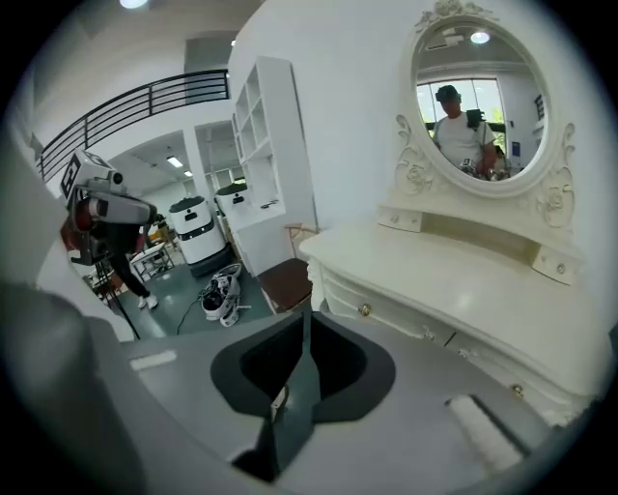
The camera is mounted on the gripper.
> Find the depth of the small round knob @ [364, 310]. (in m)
Approx. 0.371 m
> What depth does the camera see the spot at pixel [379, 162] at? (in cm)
Approx. 62.8 cm
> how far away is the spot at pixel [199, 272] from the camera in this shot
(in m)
Approx. 1.927 m
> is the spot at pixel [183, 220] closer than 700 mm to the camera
No
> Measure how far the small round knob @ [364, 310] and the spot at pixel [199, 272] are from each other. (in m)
Approx. 2.423 m
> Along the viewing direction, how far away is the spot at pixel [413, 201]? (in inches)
Approx. 19.3 in
